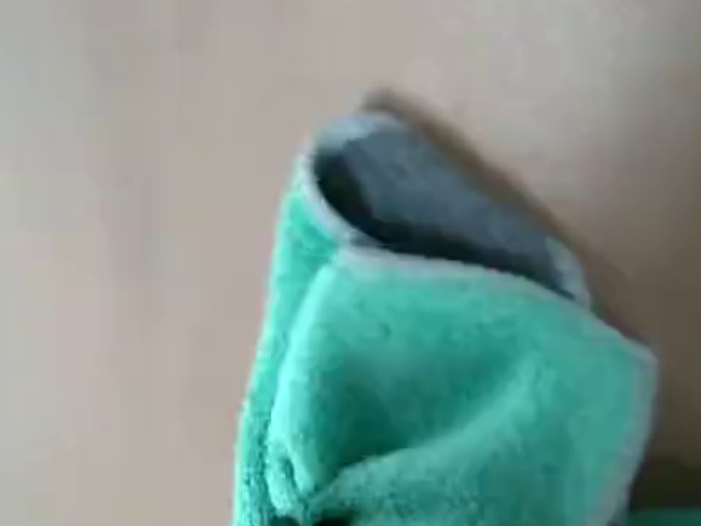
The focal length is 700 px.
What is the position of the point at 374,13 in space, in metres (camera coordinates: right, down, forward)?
(0.004, -0.045, 0.131)

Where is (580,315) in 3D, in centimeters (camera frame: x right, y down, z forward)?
(4.2, 1.0, 12.8)

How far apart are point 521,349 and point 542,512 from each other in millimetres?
30

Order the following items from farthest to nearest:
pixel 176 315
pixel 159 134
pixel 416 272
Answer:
1. pixel 176 315
2. pixel 159 134
3. pixel 416 272

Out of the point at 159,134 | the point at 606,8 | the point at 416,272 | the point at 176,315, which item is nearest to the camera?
the point at 606,8

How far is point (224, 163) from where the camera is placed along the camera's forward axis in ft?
0.529

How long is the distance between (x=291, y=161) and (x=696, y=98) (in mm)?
78

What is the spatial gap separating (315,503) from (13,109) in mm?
133

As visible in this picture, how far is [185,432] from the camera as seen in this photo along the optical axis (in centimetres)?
20.9

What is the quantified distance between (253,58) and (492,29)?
5.0 centimetres

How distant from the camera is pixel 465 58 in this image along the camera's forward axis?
126 millimetres

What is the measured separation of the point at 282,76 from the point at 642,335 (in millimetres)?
86

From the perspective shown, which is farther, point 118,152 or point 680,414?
point 118,152

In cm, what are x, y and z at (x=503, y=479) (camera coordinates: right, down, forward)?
(2.8, 3.9, 12.4)

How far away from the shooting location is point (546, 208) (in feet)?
0.421

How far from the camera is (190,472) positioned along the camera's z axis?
21.5 centimetres

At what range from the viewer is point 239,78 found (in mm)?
150

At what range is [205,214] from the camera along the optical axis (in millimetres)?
170

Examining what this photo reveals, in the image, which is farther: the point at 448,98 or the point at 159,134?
the point at 159,134

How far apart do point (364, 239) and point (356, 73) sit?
32 mm

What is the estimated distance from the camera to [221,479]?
0.684 ft

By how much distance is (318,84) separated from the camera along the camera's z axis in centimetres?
14.2

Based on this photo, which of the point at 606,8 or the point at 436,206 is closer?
the point at 606,8
